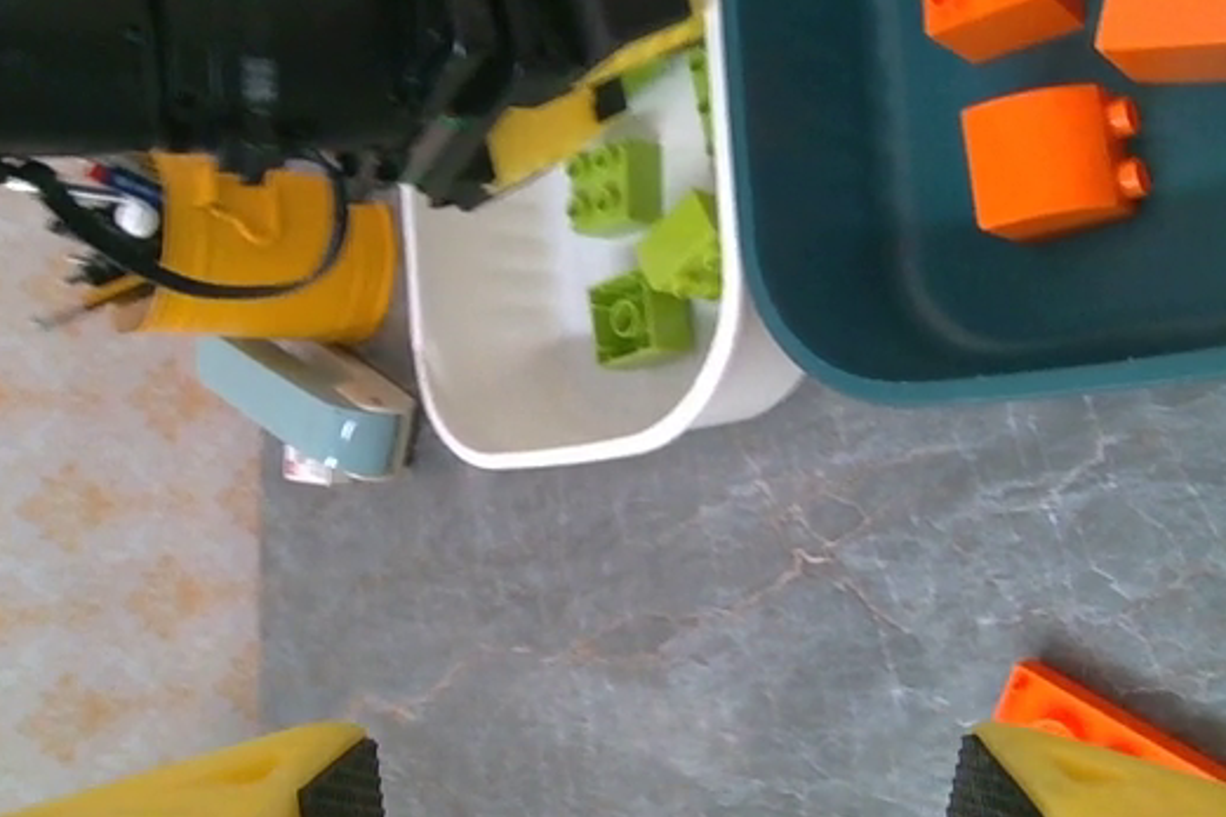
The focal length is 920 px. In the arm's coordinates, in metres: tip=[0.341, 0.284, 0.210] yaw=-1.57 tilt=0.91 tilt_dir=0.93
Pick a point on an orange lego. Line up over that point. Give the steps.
Orange lego: at (1111, 721)
Where the gripper would land: (1217, 579)
Gap right in the image ≈ -0.021 m
Gap up in the image ≈ -0.036 m
Image right, in the arm's axes = (cos(yaw), sin(yaw)) = (cos(-1.57), sin(-1.57)) = (0.001, -1.000)
Image up, in the arm's axes = (-sin(yaw), cos(yaw)) = (1.000, 0.001)
Move = gap right × image right + gap up × image up = -0.021 × (0.001, -1.000) + (-0.036) × (1.000, 0.001) = (-0.036, 0.021) m
New position = tip + move = (0.341, 0.284) + (-0.036, 0.021) = (0.305, 0.305) m
Distance to move = √((-0.036)² + 0.021²) = 0.042 m
Lined up before moving (within 0.02 m)? 0.042 ≥ 0.02, so no
